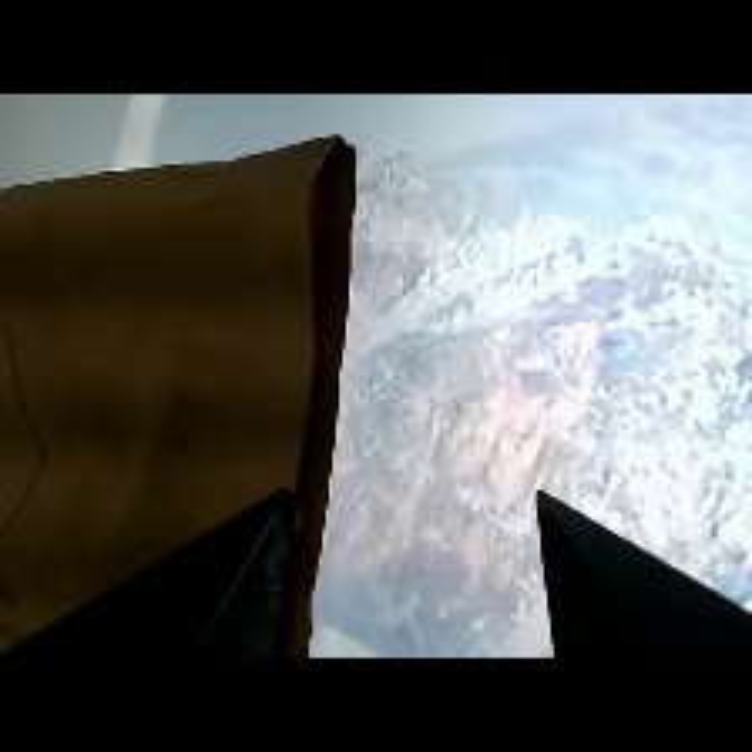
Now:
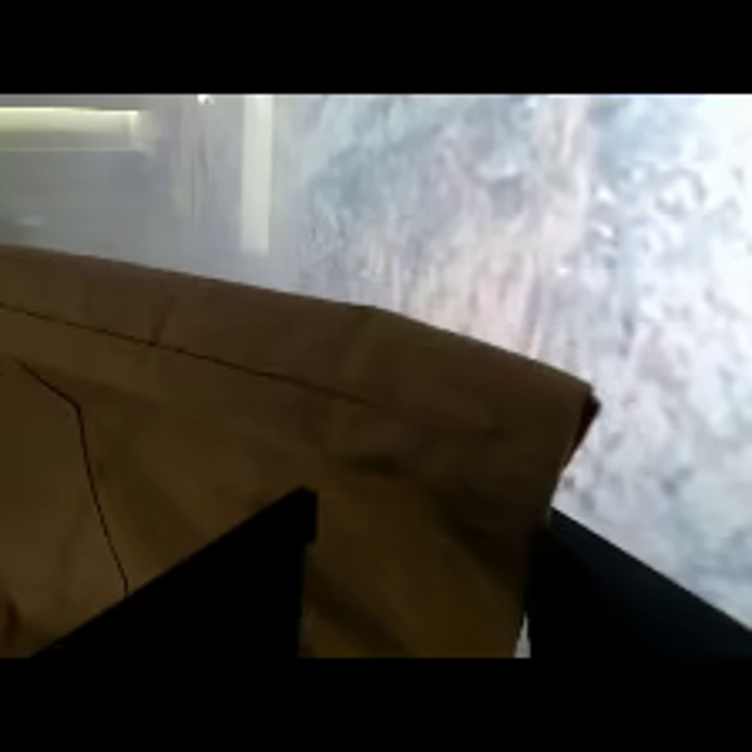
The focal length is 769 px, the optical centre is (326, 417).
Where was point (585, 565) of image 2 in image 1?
on the gripper
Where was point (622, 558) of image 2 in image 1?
on the gripper
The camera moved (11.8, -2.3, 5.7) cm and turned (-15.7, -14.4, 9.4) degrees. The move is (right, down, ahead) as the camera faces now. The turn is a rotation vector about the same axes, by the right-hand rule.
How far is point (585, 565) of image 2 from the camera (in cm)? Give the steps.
In image 1: it moves with the camera, so can't triangulate
Depth by eye ≈ 12.5 cm
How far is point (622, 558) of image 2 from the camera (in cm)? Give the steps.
In image 1: it moves with the camera, so can't triangulate
Depth by eye ≈ 12.8 cm
